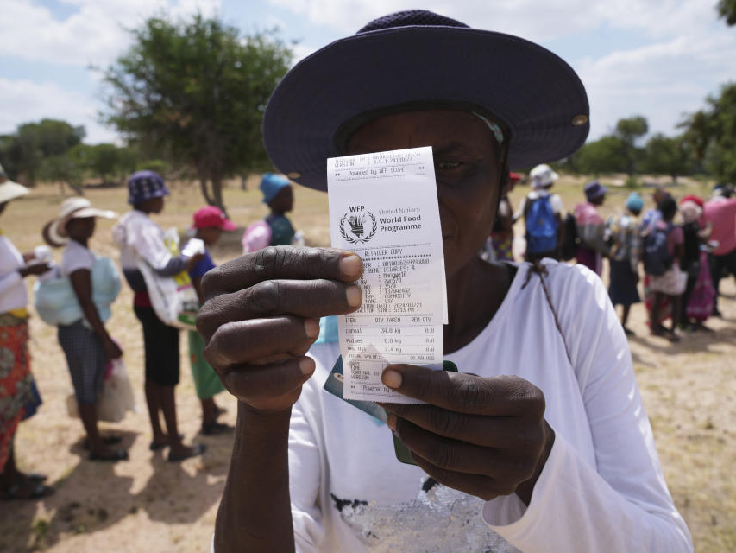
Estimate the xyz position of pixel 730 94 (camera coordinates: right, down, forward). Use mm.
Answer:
(20710, -10382, 27633)

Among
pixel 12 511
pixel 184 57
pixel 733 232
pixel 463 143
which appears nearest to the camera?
pixel 463 143

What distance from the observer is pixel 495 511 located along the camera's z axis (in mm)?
1050

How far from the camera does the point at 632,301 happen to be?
7264 millimetres

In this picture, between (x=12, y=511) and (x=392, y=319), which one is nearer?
(x=392, y=319)

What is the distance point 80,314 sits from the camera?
13.9 feet

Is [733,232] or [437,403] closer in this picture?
[437,403]

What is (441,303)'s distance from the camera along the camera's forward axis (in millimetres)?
886

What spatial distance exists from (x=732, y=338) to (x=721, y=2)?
28.6 m

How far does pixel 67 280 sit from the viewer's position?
13.7 ft

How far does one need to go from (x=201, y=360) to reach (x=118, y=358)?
29.0 inches

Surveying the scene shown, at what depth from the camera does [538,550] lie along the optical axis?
105 cm

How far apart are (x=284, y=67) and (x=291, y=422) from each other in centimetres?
1929

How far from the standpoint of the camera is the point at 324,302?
855 mm

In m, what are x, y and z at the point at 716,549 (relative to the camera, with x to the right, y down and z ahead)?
(2.33, 1.82, 3.23)

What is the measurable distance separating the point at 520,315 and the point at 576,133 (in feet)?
2.63

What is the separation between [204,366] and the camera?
4.63 m

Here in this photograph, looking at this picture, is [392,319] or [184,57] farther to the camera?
[184,57]

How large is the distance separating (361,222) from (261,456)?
23.0 inches

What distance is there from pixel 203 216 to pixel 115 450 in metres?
2.37

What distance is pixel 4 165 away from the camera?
4708 centimetres

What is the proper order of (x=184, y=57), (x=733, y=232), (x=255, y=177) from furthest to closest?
(x=255, y=177)
(x=184, y=57)
(x=733, y=232)

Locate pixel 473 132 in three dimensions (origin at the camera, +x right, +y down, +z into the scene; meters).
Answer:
(0.32, -0.43, 1.45)
